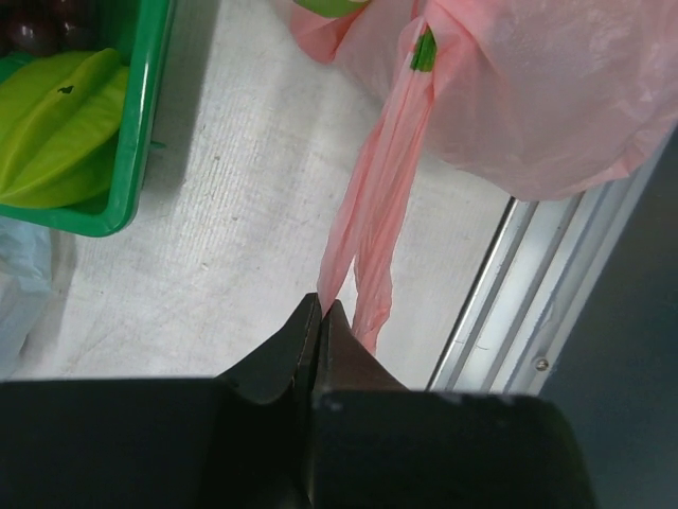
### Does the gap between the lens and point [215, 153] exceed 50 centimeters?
No.

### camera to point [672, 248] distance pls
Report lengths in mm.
311 millimeters.

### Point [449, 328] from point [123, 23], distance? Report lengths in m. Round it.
0.29 meters.

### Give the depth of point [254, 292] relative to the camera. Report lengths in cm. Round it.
29 centimeters.

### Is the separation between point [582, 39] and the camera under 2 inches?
No.

